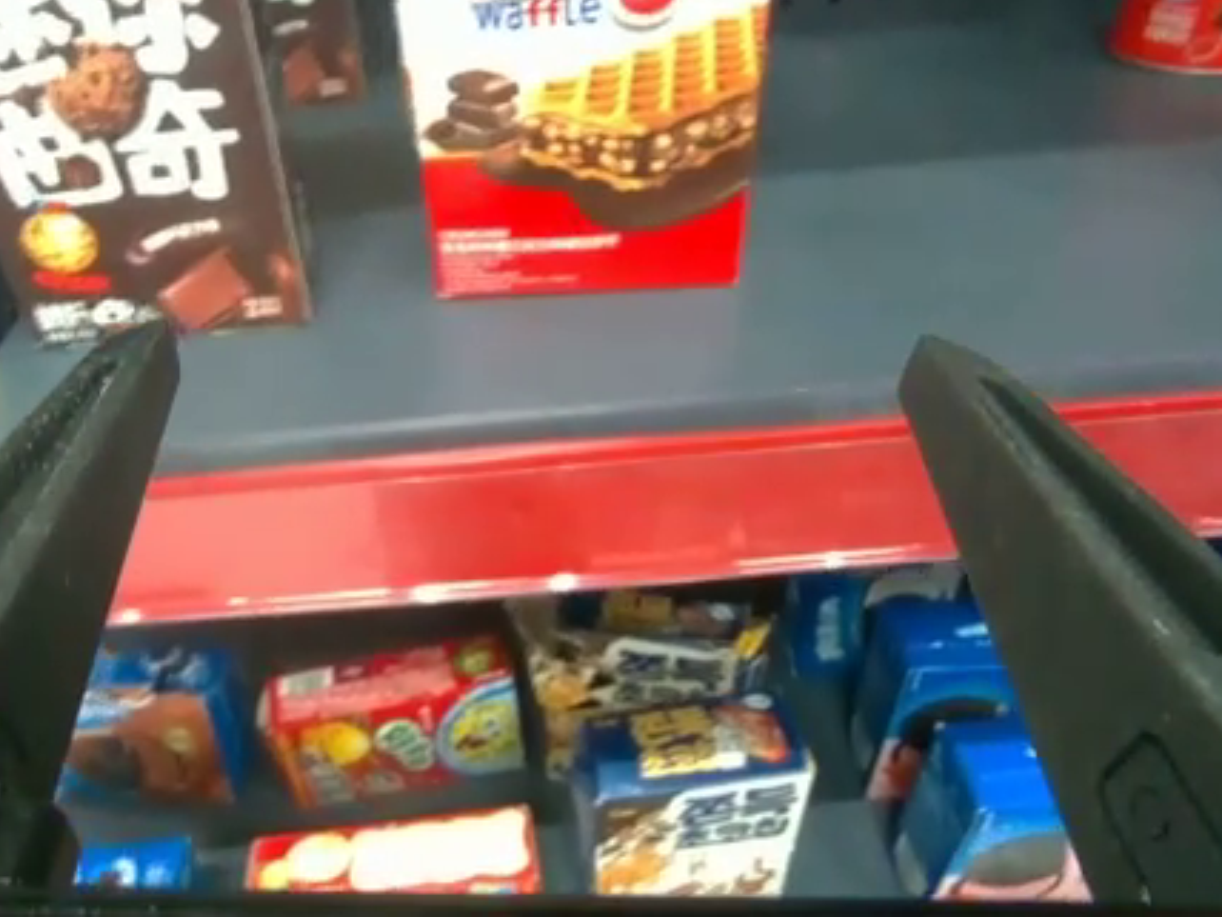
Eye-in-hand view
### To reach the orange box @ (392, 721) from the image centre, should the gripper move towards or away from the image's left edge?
towards

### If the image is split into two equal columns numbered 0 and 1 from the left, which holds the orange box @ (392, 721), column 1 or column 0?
column 0

